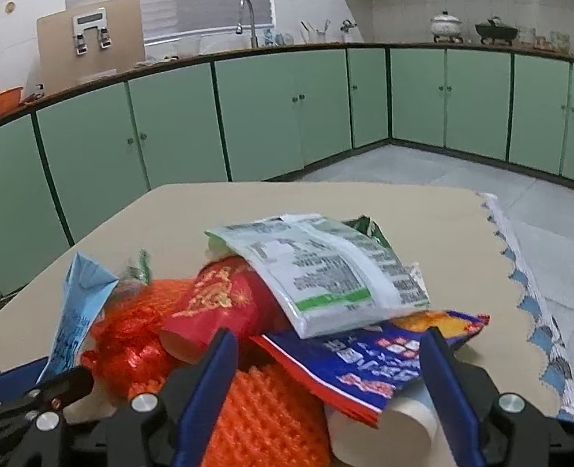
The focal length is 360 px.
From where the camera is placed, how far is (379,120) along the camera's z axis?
7.830 feet

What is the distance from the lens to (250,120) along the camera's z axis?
5.843ft

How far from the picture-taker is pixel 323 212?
1.402 feet

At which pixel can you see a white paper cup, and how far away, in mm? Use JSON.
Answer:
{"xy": [385, 434], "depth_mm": 130}

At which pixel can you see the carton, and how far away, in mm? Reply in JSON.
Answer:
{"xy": [77, 314], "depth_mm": 180}

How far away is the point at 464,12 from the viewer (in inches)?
79.44

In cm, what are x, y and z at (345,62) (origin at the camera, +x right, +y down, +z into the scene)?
(34.0, -107.9, 202.5)

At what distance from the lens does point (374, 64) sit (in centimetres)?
218.7

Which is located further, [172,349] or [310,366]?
[172,349]

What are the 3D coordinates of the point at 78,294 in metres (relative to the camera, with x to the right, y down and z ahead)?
(-0.127, 0.034, 0.184)

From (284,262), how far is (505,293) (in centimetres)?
18.9

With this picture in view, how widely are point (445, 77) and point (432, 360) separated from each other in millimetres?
2340

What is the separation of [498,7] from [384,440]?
277.8 cm

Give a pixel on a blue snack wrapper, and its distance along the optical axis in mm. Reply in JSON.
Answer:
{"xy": [373, 359], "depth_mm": 155}

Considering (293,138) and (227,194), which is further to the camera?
(293,138)

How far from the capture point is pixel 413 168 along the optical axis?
2014 millimetres

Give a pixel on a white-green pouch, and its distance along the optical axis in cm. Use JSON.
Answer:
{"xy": [321, 268], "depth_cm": 19.3}

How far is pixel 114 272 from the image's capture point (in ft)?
1.216

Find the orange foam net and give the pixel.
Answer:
[259, 423]

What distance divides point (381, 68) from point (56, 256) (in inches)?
89.87

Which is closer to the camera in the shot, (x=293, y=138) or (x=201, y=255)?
(x=201, y=255)

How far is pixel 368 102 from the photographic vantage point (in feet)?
7.421
